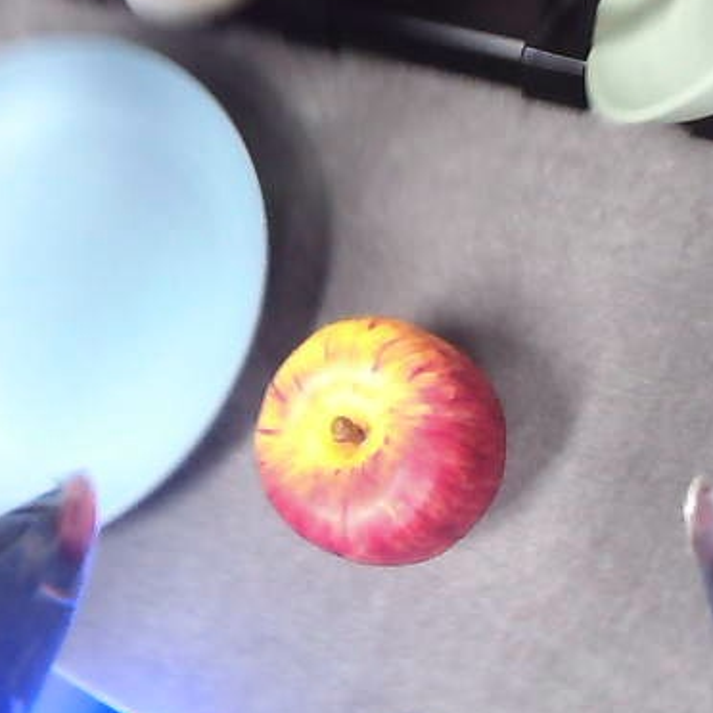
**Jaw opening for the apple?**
About 7cm.

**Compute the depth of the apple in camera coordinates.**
23cm.

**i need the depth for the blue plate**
Estimated at 34cm.

